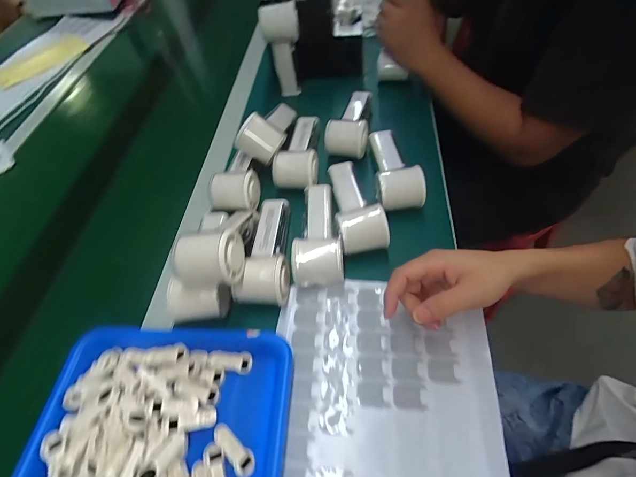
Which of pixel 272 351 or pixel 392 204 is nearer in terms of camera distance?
pixel 272 351

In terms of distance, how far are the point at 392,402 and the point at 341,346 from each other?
7.6cm

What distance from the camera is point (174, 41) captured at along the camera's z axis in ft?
4.044

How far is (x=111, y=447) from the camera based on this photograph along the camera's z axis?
330 millimetres

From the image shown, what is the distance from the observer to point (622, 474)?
1.237 feet

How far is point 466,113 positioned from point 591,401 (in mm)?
462

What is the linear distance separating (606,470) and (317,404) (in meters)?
0.350

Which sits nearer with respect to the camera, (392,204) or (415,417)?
(415,417)

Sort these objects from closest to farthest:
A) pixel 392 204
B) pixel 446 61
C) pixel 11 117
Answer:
pixel 392 204
pixel 446 61
pixel 11 117

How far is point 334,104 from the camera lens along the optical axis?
0.680m

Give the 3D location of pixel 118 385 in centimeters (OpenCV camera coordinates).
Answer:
(-21.4, 15.8, 36.2)

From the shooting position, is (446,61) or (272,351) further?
(446,61)

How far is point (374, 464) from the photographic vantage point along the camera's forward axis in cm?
31.3

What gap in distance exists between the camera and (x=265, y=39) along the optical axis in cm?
57.3

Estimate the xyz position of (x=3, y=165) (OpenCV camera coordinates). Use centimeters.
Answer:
(-58.9, -13.7, 63.1)

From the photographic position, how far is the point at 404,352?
368mm

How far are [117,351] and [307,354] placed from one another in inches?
8.63

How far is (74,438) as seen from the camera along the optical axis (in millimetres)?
331

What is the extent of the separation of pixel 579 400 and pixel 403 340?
0.322 metres

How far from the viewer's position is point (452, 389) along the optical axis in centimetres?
34.2

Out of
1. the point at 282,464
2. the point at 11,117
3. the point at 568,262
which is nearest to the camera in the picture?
the point at 282,464

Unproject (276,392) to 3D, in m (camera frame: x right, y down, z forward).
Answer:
(-0.044, 0.162, 0.355)

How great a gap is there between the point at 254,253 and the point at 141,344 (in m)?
0.165
